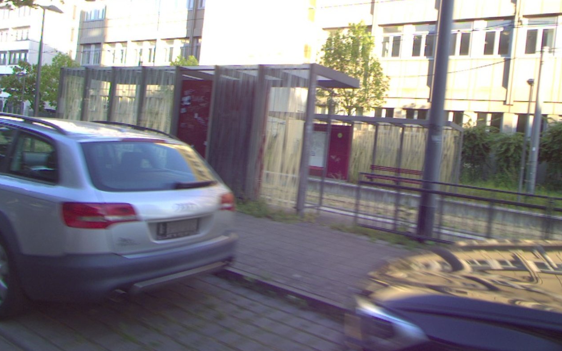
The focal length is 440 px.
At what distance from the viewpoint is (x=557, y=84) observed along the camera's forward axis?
22.2 meters

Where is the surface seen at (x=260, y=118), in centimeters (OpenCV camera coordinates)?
(-39, -107, 863)

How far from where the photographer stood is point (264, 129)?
876 cm

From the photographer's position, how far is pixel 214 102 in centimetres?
925

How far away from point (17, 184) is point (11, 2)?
19.0ft

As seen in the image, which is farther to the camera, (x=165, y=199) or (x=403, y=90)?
(x=403, y=90)

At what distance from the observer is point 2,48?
6530cm

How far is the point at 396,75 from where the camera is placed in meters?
27.6

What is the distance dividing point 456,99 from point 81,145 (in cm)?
2518

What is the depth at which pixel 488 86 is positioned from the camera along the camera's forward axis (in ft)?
79.6

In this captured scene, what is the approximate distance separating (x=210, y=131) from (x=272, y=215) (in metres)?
2.36

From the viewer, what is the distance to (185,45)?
130 feet

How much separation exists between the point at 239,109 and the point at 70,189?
19.9 ft

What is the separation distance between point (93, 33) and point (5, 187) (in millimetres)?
50128

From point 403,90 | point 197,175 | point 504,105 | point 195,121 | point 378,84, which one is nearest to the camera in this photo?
point 197,175

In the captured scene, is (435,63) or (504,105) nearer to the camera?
(435,63)

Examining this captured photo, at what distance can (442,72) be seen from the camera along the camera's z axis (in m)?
6.50

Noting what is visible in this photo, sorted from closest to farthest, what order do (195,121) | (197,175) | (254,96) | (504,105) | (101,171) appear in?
(101,171), (197,175), (254,96), (195,121), (504,105)

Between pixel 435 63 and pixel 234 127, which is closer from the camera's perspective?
pixel 435 63

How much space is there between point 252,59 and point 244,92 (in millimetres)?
22917

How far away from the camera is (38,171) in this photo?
347 cm

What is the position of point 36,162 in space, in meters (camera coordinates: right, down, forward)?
(-1.90, -0.10, 3.61)

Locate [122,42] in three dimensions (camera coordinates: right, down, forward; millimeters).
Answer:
(-15709, -12784, 44883)
